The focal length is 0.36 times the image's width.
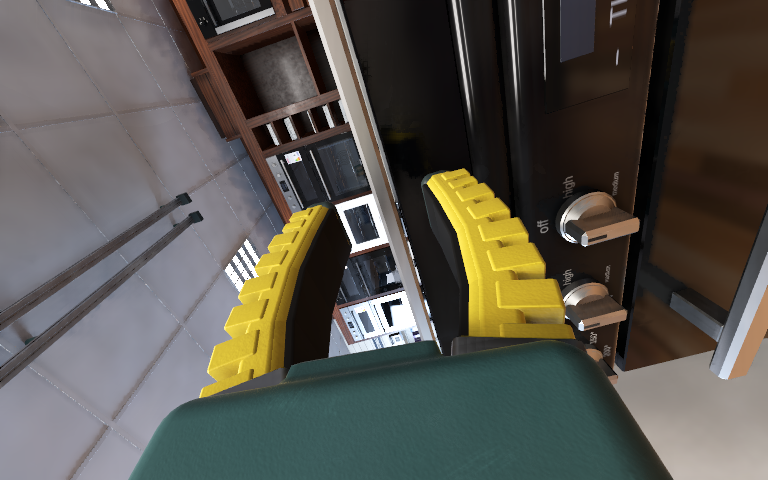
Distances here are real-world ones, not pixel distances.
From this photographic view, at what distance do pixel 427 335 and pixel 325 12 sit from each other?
0.194m

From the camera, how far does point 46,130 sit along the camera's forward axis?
4.568 feet

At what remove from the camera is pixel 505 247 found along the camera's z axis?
0.263ft

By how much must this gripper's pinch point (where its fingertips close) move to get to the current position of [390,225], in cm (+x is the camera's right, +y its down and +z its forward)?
(0.4, 0.1, 3.0)

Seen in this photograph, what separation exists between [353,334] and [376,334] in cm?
30.4

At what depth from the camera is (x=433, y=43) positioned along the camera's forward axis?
0.145 meters

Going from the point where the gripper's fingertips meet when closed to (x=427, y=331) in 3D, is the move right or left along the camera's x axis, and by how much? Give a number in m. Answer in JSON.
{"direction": "right", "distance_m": 0.031}

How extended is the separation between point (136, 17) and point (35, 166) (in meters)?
1.645

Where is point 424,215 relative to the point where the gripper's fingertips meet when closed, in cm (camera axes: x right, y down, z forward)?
(2.5, -0.6, 4.8)

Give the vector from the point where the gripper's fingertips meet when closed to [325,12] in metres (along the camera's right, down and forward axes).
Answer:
(-0.024, -0.083, -0.018)

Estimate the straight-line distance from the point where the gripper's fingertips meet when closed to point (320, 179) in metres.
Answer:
2.917

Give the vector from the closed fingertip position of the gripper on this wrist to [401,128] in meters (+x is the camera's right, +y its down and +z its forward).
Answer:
(0.009, -0.051, 0.023)

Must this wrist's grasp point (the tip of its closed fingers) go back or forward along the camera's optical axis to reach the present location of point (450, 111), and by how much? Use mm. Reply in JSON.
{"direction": "forward", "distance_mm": 20}

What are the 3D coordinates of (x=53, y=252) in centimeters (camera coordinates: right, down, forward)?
(-141.6, 5.4, 128.0)

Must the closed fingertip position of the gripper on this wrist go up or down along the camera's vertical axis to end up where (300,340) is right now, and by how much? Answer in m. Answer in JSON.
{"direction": "down", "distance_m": 0.038}

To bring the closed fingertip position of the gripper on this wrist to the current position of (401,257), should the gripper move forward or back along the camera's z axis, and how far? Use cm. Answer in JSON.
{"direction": "forward", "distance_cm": 4.1}

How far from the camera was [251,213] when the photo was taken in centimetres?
308.0

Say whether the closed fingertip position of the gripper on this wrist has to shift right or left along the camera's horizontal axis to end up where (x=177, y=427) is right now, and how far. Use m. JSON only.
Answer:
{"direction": "left", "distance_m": 0.036}

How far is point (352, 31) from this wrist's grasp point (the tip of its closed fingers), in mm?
90

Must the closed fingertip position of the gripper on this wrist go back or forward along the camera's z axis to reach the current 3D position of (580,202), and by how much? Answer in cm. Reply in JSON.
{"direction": "forward", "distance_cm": 3.2}
